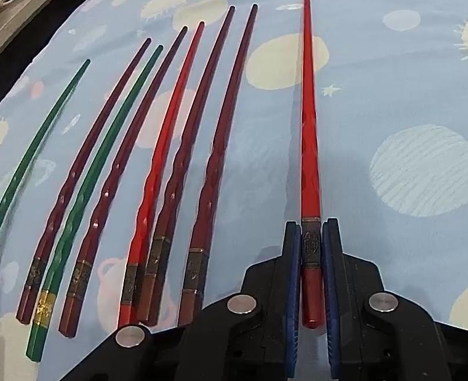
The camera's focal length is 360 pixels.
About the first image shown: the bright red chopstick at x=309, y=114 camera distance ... 6.8 inches
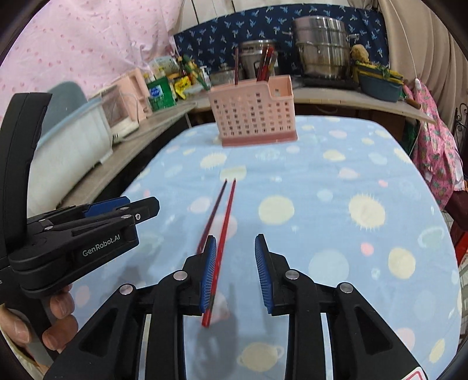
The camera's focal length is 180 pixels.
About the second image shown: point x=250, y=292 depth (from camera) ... 7.1 inches
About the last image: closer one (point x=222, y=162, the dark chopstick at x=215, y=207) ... the dark chopstick at x=215, y=207
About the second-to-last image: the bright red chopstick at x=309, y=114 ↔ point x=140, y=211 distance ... 3.8 inches
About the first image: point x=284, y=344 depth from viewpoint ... 2.6 inches
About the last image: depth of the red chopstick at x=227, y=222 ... 10.3 inches
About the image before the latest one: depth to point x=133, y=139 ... 8.6 inches
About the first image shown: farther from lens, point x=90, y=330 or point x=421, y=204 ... point x=90, y=330
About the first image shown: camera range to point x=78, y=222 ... 7.8 inches
